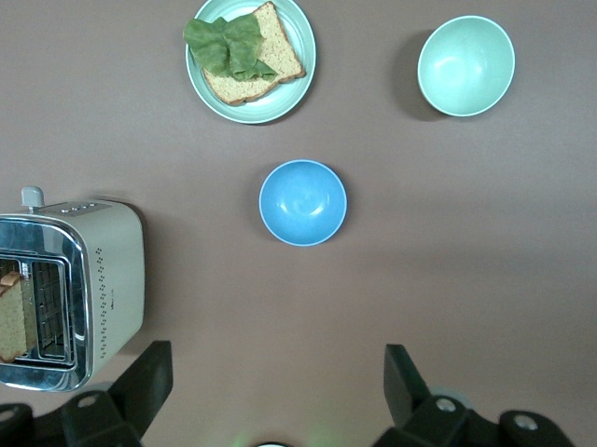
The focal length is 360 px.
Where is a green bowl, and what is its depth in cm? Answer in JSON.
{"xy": [465, 70], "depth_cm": 54.9}
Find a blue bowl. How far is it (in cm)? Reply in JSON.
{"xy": [303, 195], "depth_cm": 59.9}
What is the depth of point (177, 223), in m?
0.629
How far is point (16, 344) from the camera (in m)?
0.468
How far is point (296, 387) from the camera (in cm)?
68.0
